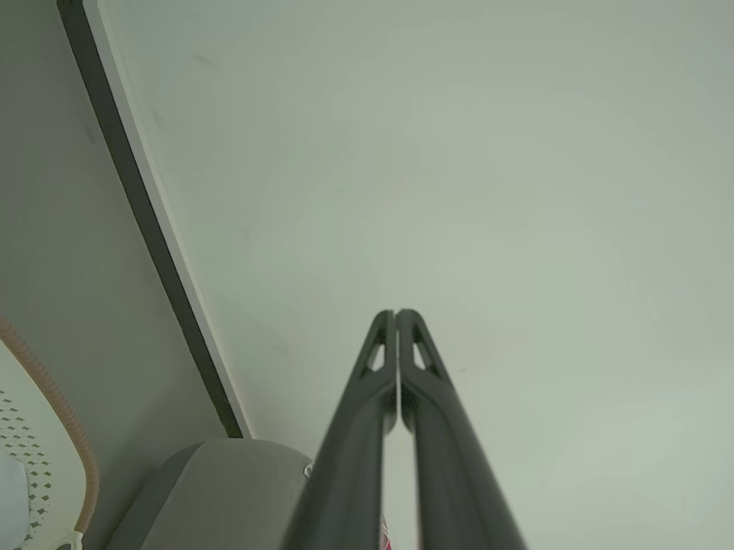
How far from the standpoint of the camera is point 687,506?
957 millimetres

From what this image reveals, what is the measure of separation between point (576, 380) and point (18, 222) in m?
1.009

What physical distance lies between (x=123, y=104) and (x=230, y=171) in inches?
7.16

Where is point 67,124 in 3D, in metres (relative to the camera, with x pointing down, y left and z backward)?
(-0.223, 0.441, -0.566)

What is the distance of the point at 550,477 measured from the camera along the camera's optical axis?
0.957m

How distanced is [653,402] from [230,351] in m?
0.974

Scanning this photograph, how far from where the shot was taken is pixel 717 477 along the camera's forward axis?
885 millimetres

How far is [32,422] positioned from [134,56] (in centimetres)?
51.5

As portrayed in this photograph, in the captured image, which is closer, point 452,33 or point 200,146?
point 452,33

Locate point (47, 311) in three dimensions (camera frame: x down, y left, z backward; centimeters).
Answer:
(5.0, 44.2, -52.4)

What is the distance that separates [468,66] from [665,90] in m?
0.293

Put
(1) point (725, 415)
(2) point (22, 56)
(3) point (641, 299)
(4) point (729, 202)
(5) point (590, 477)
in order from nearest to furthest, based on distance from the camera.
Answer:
(2) point (22, 56) → (4) point (729, 202) → (3) point (641, 299) → (1) point (725, 415) → (5) point (590, 477)

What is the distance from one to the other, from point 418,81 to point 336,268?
0.344 metres

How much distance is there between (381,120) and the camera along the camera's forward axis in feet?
1.903

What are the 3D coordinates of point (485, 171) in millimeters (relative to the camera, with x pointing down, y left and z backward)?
(-168, -193, -599)

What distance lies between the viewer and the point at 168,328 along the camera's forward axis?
778 mm

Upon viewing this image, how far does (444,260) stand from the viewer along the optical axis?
2.240ft

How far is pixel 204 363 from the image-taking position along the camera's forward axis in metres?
0.859

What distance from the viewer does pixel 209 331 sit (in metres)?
0.809

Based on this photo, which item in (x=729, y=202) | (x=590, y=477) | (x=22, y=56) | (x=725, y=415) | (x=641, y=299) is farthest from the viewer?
(x=590, y=477)

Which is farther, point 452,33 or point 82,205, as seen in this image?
point 82,205

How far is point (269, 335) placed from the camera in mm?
811

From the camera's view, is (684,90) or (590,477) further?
(590,477)
